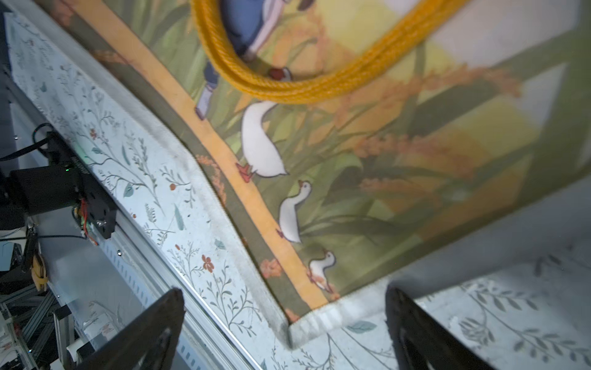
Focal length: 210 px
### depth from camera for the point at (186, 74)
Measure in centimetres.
14.0 centimetres

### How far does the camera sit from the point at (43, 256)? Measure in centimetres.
57.5 centimetres

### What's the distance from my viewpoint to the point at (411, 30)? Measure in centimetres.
7.8 centimetres

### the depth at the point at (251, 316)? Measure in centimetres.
20.8 centimetres

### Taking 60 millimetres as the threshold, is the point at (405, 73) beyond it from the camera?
yes

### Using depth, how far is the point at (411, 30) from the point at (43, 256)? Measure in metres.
0.912 metres

